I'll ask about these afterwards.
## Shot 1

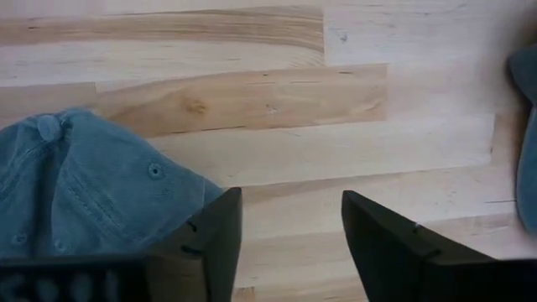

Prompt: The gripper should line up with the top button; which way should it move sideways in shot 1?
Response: left

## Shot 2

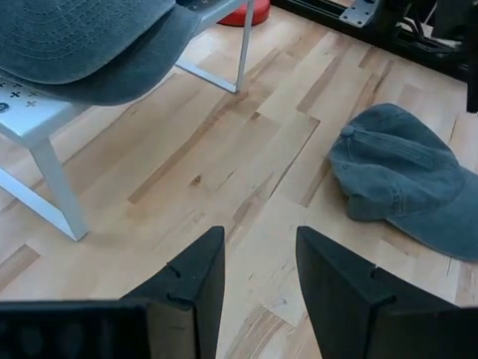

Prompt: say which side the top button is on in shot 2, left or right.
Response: right

